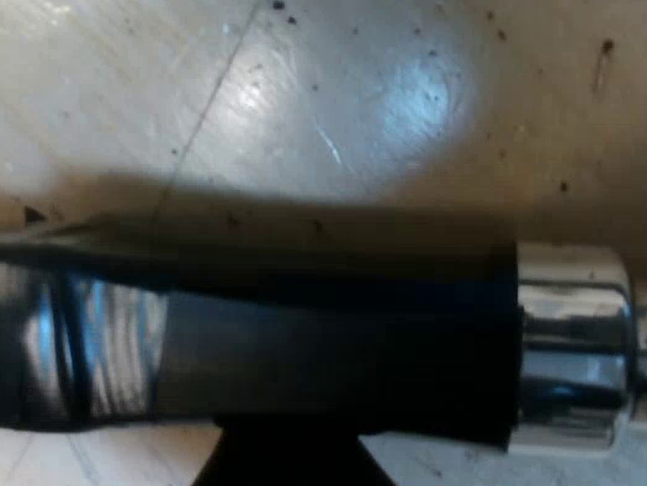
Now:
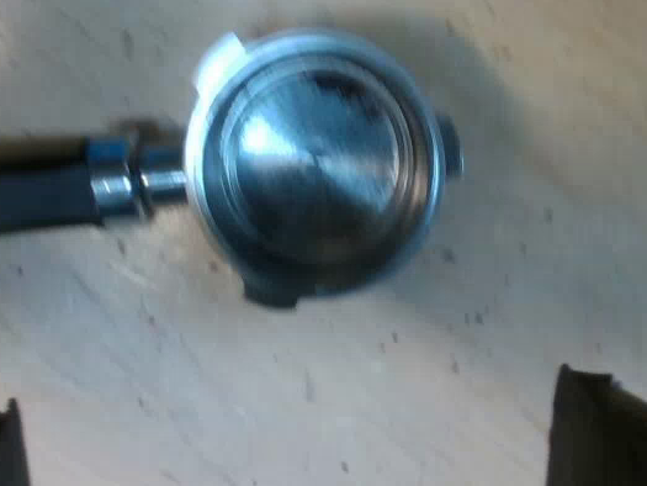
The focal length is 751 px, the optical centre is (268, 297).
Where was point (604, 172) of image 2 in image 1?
out of view
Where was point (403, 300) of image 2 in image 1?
out of view
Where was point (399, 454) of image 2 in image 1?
out of view
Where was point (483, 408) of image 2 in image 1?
out of view
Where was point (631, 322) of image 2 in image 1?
out of view
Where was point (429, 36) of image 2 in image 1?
out of view
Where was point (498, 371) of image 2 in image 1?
out of view
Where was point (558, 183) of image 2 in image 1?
out of view
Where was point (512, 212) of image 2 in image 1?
out of view
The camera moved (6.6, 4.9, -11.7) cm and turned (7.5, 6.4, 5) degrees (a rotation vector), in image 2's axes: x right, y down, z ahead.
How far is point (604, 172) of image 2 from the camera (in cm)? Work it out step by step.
Same point in image 1: out of view, so can't triangulate
Depth: about 20.0 cm
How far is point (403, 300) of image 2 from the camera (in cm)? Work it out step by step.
Same point in image 1: out of view, so can't triangulate
Depth: about 21.8 cm
